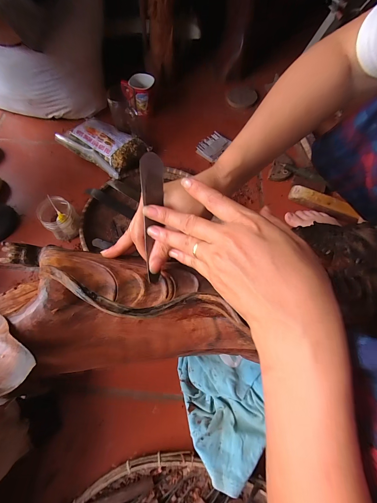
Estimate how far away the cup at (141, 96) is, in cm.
75.1
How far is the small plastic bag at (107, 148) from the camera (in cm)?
68.3
